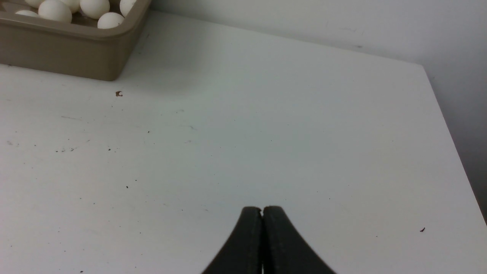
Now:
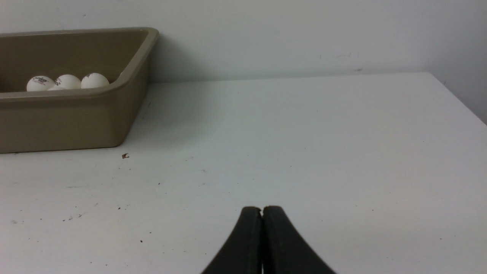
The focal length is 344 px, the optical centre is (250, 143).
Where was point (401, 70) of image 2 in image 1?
[398, 57]
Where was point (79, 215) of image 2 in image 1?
[71, 149]
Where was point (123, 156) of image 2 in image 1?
[117, 93]
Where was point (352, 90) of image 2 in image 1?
[346, 68]
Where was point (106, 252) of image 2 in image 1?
[94, 191]
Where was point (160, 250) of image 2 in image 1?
[142, 199]
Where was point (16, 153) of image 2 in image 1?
[10, 64]
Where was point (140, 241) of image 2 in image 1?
[126, 187]
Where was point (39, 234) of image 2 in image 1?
[33, 161]
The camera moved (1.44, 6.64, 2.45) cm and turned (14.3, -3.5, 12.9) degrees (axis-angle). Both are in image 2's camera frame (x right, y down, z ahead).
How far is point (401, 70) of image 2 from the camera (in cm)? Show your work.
Same point in image 1: (398, 57)
Lens distortion: small
Corrected for the turn = (398, 57) rotated by (-14.3, 3.5, -12.9) degrees = (403, 110)
Shift in y = 110 - 70 = 40 px
Pixels from centre = 110 - 143 = -33 px
Depth = (focal length · move down - pixels from centre · move ahead) / shift = (344 · 6.64 - (-33) · 2.45) / 40 = (2284.16 - (-80.85)) / 40 = 2365.01 / 40 = 59.1 cm
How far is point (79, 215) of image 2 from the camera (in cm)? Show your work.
Same point in image 1: (71, 149)
Lens distortion: small
Corrected for the turn = (71, 149) rotated by (-14.3, 3.5, -12.9) degrees = (104, 274)
Shift in y = 274 - 215 = 59 px
Pixels from centre = 274 - 143 = 131 px
Depth = (focal length · move down - pixels from centre · move ahead) / shift = (344 · 6.64 - 131 · 2.45) / 59 = (2284.16 - 320.95) / 59 = 1963.21 / 59 = 33.3 cm
